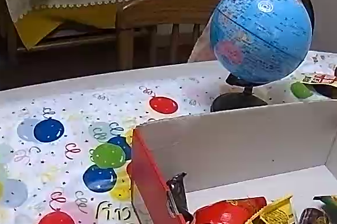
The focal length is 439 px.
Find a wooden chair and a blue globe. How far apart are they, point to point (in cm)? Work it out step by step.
Wooden chair: pixel (164, 22), depth ≈ 99.0 cm
Blue globe: pixel (259, 34), depth ≈ 52.4 cm
Gap in the image plane ≈ 25.0 cm
Depth gap = 99.0 − 52.4 = 46.6 cm
Straight-line distance = √(gap in the image plane² + depth gap²) = √(25.0² + 46.6²) = 52.9 cm
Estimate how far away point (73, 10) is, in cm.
196.4
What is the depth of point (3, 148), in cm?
54.2
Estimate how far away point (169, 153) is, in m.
0.471
